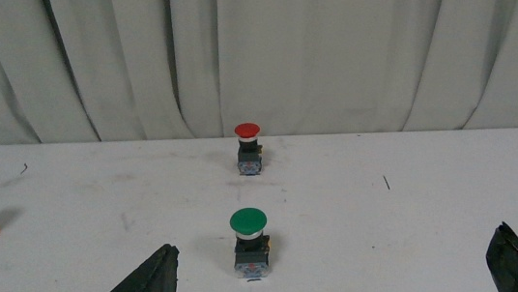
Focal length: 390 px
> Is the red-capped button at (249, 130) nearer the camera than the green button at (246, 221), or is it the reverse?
the green button
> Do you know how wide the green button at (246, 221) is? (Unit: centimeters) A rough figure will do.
roughly 4 cm
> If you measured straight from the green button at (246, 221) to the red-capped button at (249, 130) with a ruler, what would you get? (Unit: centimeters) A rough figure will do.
roughly 21 cm
